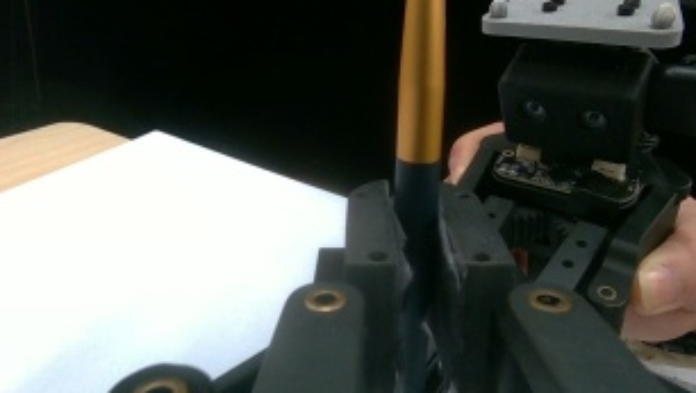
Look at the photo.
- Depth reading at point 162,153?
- Estimated at 49.0 centimetres.
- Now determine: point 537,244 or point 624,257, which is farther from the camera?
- That's point 537,244.
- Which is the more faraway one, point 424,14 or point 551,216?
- It's point 551,216.
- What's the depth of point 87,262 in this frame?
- Estimated at 32.1 centimetres.
